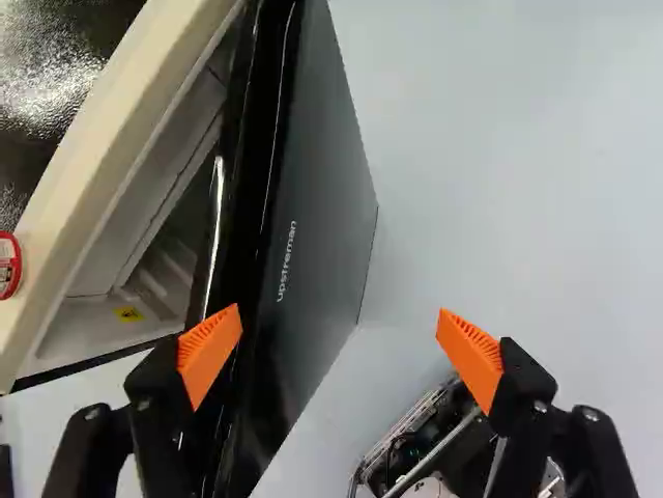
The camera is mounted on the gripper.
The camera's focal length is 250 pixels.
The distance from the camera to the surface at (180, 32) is 169 millimetres.
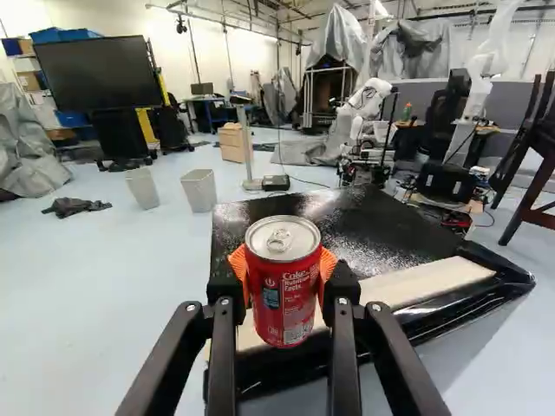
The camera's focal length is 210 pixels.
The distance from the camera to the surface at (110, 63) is 2665 millimetres.
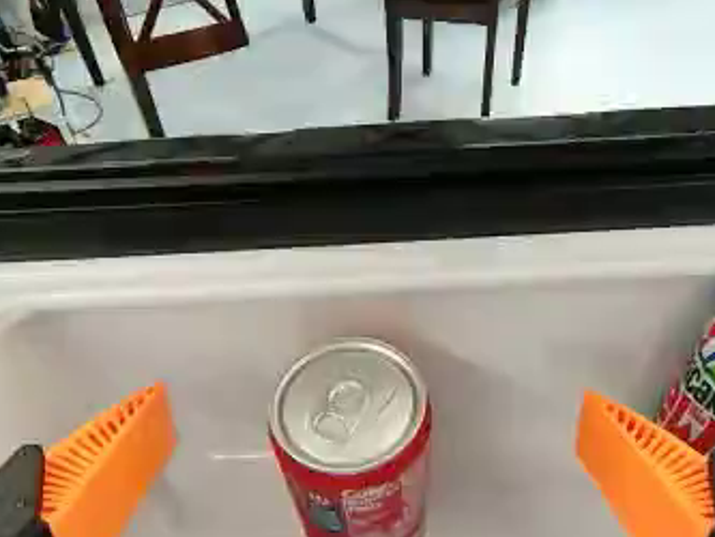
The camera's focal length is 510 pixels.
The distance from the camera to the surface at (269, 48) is 2519 millimetres.
